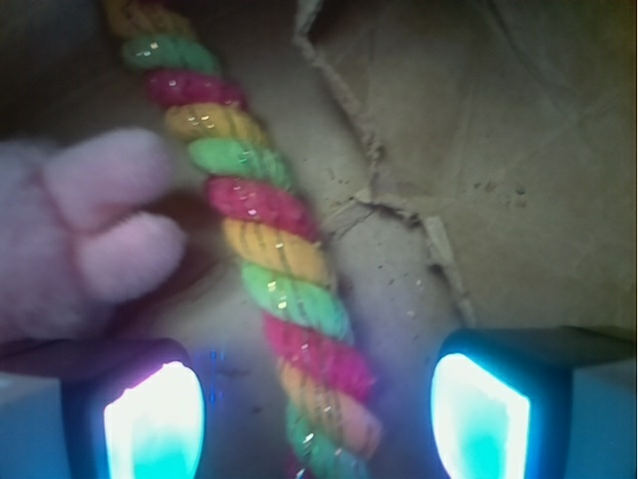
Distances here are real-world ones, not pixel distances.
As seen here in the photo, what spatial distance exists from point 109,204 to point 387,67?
2.73 inches

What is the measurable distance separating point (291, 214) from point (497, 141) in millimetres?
56

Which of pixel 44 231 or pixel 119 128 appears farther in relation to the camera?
pixel 119 128

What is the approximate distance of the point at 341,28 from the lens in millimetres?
76

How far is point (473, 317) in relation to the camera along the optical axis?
0.241ft

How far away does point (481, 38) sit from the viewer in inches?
3.16

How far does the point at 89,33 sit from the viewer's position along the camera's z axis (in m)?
0.080

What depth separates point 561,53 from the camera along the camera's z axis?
0.252 feet

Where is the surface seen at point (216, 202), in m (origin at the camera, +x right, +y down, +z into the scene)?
(-0.018, -0.009, 0.068)

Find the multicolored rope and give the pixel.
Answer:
[270, 248]

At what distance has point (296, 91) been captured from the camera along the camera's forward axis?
3.25 inches

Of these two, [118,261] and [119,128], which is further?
[119,128]

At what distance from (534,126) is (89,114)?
0.115 m

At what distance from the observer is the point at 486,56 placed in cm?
8.0

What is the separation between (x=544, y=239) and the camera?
76 millimetres

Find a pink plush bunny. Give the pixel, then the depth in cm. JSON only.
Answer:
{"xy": [90, 230], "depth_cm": 6.0}

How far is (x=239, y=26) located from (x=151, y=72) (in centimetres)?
2.8

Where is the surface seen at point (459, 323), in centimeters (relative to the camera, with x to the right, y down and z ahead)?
(3.6, 1.8, 7.4)

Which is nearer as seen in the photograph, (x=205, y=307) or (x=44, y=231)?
(x=44, y=231)
